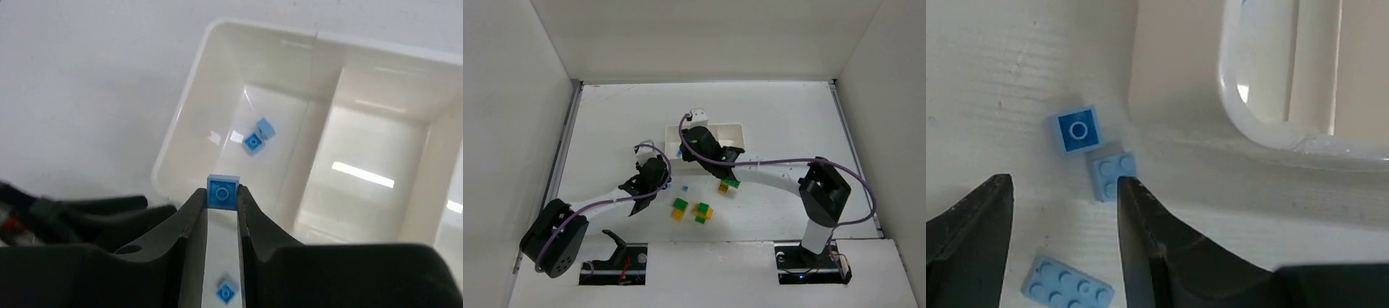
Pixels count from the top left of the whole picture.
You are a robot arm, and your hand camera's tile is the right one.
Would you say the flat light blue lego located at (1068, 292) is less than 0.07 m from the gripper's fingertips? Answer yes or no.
Yes.
